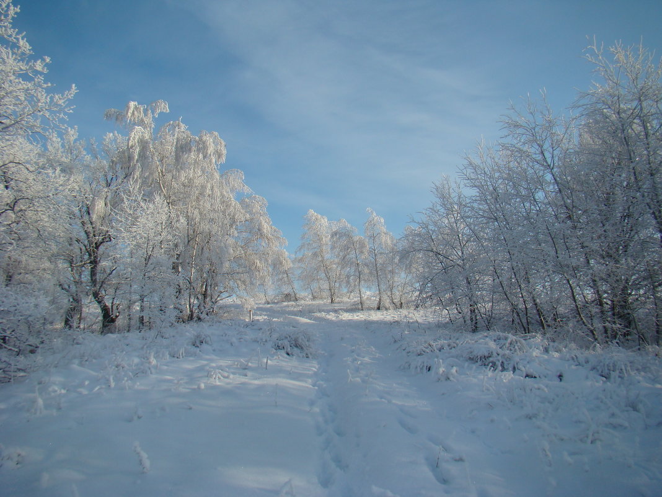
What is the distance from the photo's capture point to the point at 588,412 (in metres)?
3.68

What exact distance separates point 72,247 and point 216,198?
6.80 metres

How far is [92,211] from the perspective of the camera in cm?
1355

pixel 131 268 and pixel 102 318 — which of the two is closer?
pixel 131 268

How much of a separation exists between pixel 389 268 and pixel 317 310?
7626mm

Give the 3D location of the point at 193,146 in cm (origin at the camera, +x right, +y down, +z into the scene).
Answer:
(-763, -566, 1548)

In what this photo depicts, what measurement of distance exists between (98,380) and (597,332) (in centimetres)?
1197

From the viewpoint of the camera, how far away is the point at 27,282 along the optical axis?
10.4m

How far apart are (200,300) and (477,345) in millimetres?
12747

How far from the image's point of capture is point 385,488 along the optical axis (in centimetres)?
292

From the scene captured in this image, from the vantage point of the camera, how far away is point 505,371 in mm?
5367

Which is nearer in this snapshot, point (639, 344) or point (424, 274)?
point (639, 344)

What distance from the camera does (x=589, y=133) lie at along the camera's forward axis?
855 centimetres

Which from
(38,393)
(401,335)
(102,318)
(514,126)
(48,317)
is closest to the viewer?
(38,393)

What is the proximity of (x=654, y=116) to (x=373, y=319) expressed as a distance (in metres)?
14.2

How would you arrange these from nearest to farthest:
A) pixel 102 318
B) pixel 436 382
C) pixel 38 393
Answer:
pixel 38 393
pixel 436 382
pixel 102 318

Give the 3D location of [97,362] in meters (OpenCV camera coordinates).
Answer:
(-4.98, 2.43, 5.96)

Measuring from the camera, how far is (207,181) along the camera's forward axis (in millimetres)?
15766

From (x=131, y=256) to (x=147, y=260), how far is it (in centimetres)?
59

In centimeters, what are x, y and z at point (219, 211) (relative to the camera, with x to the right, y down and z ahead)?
(-645, -211, 1614)

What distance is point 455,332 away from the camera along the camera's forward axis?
1048 centimetres

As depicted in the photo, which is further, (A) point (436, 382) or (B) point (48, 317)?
(B) point (48, 317)

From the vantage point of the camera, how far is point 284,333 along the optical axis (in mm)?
9453
